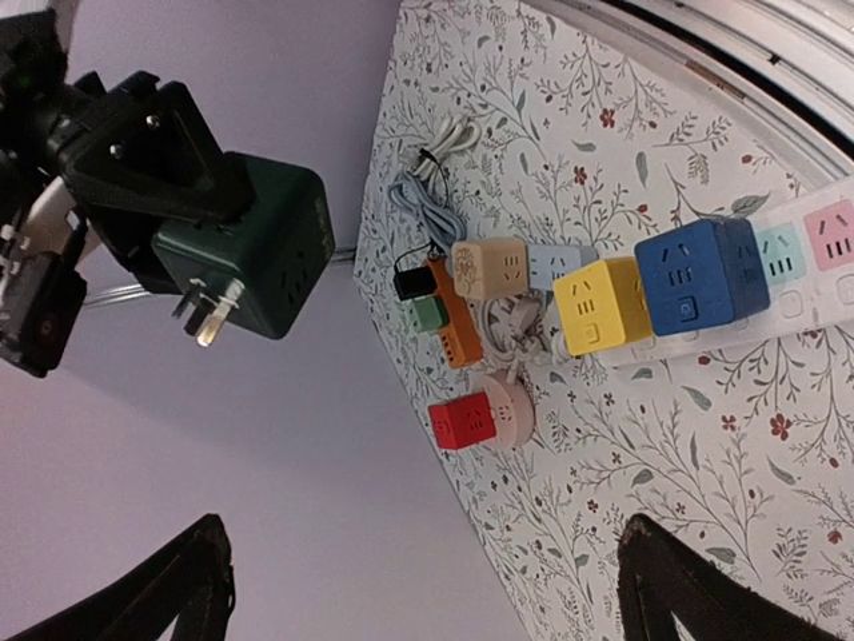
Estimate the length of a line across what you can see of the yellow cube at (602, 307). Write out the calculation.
Real size: about 5.8 cm
Opposite edges: (591, 264), (612, 347)
Size in pixels = sqrt((612 - 591)^2 + (347 - 264)^2) = 86 px
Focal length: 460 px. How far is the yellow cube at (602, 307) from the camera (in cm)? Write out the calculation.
Distance from the camera = focal length * real size / size in pixels = 460 * 5.8 / 86 = 31.0 cm
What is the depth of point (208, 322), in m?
0.166
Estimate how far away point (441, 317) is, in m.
0.610
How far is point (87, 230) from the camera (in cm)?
18.4
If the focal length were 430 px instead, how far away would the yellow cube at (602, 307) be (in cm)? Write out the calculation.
Distance from the camera = focal length * real size / size in pixels = 430 * 5.8 / 86 = 29.0 cm
